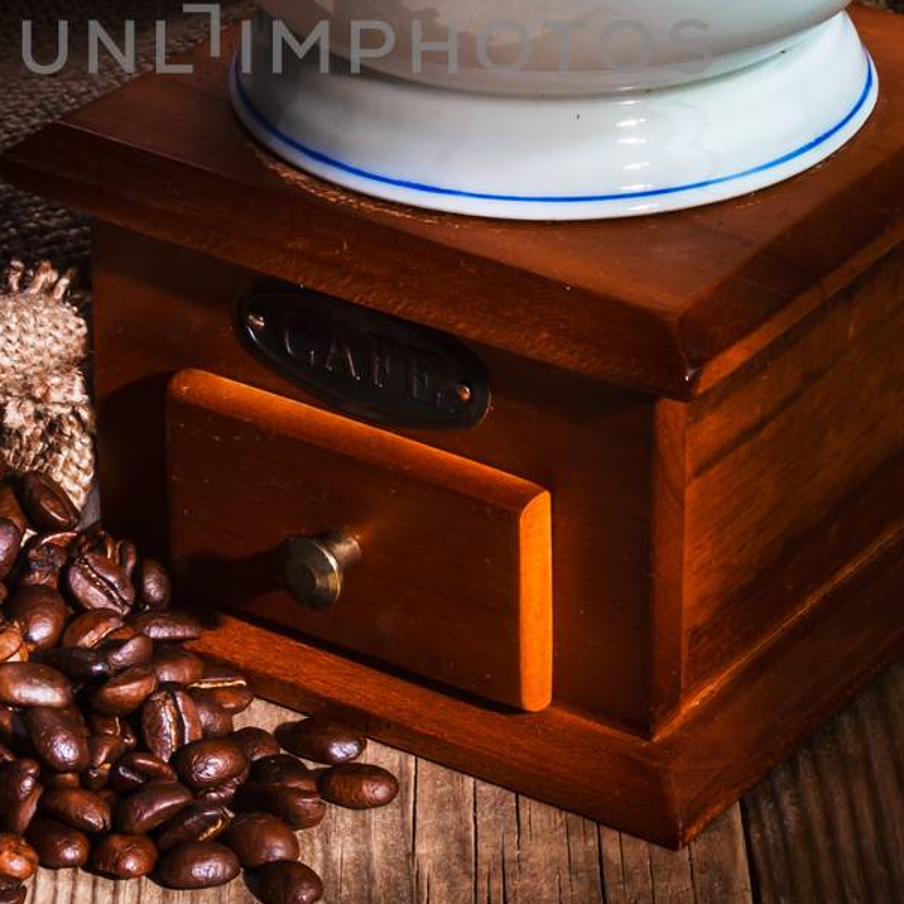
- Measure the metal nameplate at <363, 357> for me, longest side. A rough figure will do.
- 0.04 m
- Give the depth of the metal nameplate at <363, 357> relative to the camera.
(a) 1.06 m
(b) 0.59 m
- (b)
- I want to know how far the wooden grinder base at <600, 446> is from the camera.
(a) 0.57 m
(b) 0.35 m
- (a)
